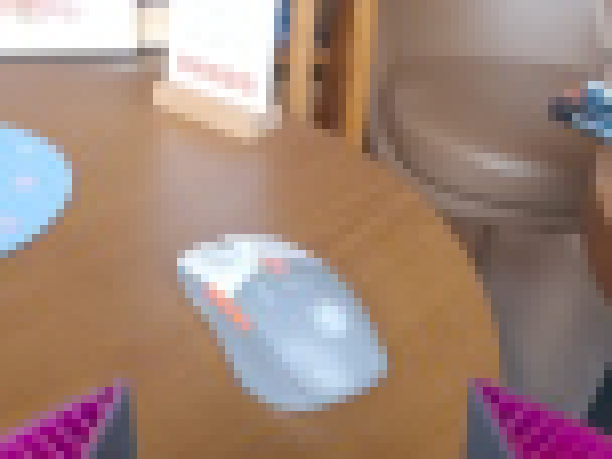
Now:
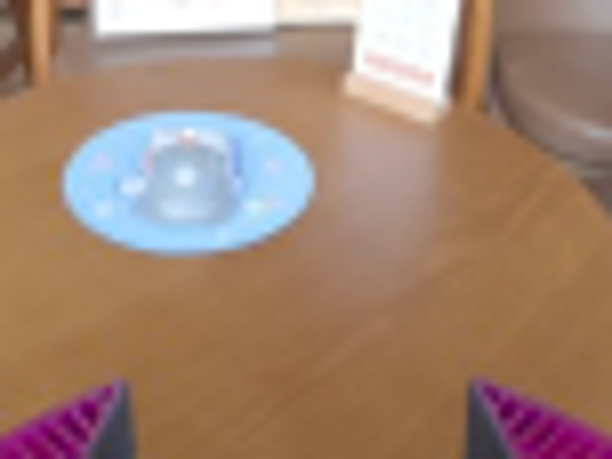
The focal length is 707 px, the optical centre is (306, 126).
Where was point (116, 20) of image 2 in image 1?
out of view
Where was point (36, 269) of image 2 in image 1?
out of view
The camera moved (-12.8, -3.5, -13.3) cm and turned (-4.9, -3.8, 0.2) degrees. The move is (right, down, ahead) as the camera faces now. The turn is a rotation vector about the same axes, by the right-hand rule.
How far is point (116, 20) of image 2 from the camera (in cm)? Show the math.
In image 1: out of view, so can't triangulate
Depth by eye ≈ 103.4 cm
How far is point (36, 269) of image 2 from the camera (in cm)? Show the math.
In image 1: out of view, so can't triangulate
Depth by eye ≈ 45.1 cm
